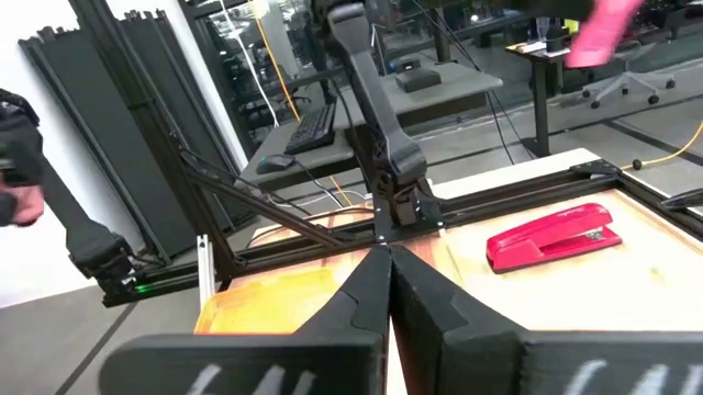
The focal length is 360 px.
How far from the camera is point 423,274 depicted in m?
0.08

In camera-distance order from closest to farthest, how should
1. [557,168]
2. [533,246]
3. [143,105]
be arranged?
[533,246]
[143,105]
[557,168]

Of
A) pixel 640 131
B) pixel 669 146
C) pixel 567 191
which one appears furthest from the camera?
pixel 640 131

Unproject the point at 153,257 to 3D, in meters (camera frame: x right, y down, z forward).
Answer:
(-1.593, 0.469, 2.744)

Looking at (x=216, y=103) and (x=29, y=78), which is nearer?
(x=29, y=78)

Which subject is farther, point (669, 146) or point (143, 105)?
point (669, 146)

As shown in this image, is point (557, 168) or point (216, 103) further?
point (216, 103)

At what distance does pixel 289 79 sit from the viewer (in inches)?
138.92

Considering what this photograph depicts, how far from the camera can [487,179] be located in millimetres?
748

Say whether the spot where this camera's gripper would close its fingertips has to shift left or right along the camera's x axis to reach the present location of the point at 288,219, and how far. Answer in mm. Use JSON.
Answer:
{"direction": "left", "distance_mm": 137}

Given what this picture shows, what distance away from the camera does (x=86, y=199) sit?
256.1cm

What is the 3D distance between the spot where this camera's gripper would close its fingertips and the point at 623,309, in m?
0.43

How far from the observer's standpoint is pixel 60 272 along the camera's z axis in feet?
8.47

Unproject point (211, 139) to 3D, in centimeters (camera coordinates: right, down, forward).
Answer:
(-129.7, -50.4, 313.0)

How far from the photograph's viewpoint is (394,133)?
57.5 centimetres

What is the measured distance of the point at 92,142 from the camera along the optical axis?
2.52 metres

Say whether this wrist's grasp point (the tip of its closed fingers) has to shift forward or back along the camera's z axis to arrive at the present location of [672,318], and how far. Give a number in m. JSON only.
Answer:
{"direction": "forward", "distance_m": 0.269}

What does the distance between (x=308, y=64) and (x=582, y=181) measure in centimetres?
326.8

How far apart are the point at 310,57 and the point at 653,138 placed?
9.397ft

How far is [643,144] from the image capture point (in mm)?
2357

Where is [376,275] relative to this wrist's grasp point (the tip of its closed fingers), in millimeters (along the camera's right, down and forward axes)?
(-7, -1, -28)

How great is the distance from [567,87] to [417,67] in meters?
2.89

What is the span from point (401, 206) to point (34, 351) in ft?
8.47

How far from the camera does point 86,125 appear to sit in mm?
2489

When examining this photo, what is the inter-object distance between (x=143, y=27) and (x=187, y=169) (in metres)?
2.79

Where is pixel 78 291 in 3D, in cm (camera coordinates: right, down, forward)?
(-205.0, 69.1, 257.7)

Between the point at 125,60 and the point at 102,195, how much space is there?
2.67 m
